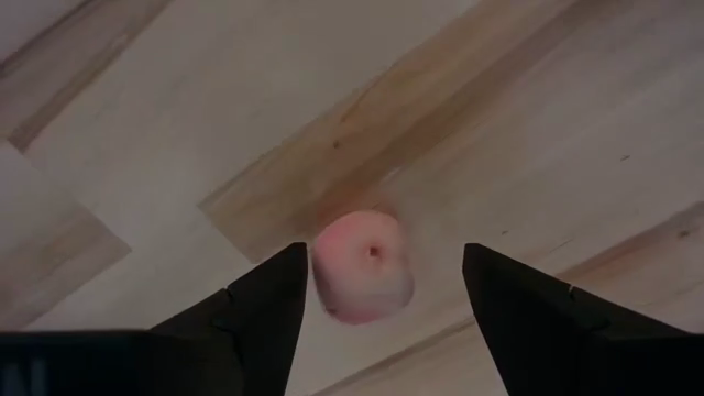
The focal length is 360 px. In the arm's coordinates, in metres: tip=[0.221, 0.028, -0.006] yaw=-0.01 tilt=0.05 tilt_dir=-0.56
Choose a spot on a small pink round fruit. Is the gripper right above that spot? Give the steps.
Small pink round fruit: at (360, 254)
Going straight down, the gripper lands at: (387, 263)
Offset right in the image: about -0.009 m
Offset up in the image: about 0.010 m
Image right, in the arm's axes = (cos(yaw), sin(yaw)) = (cos(-0.01), sin(-0.01)) = (1.000, -0.010)
Image up, in the arm's axes = (-sin(yaw), cos(yaw)) = (0.010, 1.000)
Move = offset right * image right + offset up * image up = -0.009 * (1.000, -0.010) + 0.010 * (0.010, 1.000) = (-0.009, 0.010) m
Target = tip + move = (0.221, 0.028) + (-0.009, 0.010) = (0.212, 0.038) m
Length of the move = sqrt((-0.009)^2 + 0.010^2) = 0.013 m
Lined up (within 0.02 m)? 0.013 < 0.02, so yes
